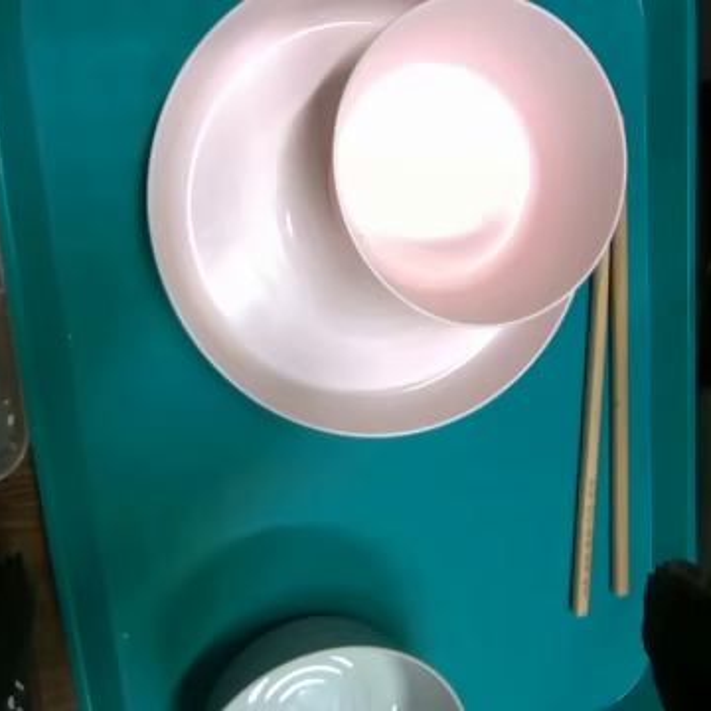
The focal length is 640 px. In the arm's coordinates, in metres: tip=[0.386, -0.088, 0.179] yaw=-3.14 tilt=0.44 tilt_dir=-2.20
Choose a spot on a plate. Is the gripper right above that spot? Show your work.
Plate: pixel (364, 368)
Going straight down, the gripper lands at: (223, 392)
Gap right in the picture ~ 0.059 m
Gap up in the picture ~ 0.010 m
Picture right, in the arm's axes = (cos(yaw), sin(yaw)) = (cos(-3.14), sin(-3.14)) = (-1.000, -0.002)
Picture up, in the arm's axes = (-sin(yaw), cos(yaw)) = (0.002, -1.000)
Move = gap right * picture right + gap up * picture up = 0.059 * (-1.000, -0.002) + 0.010 * (0.002, -1.000) = (-0.059, -0.010) m
Goal = tip + move = (0.386, -0.088) + (-0.059, -0.010) = (0.327, -0.098) m
Distance to move = sqrt((-0.059)**2 + (-0.010)**2) = 0.060 m
Lined up (within 0.02 m)? 0.060 >= 0.02, so no
